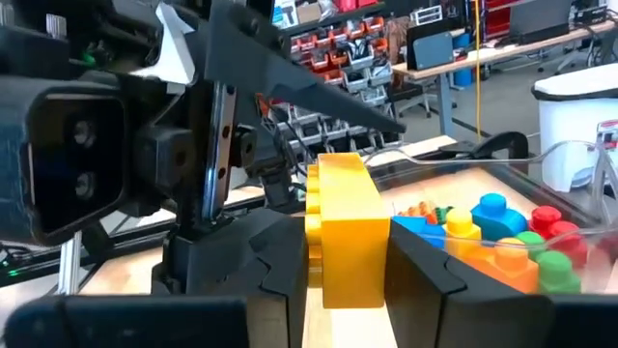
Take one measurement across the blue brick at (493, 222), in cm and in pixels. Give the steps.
True size ~ 4.3 cm
Opposite edges: (482, 234), (509, 208)
Apparent size = sqrt((509 - 482)**2 + (234 - 208)**2) = 37 px
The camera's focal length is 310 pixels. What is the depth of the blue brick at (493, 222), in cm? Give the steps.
Depth = focal length * true size / apparent size = 310 * 4.3 / 37 = 36.0 cm
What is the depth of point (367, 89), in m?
2.04
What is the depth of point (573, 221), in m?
0.36
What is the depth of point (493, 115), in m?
2.94
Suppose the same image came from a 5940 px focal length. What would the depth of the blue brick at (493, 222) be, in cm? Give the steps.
Depth = focal length * true size / apparent size = 5940 * 4.3 / 37 = 690.3 cm
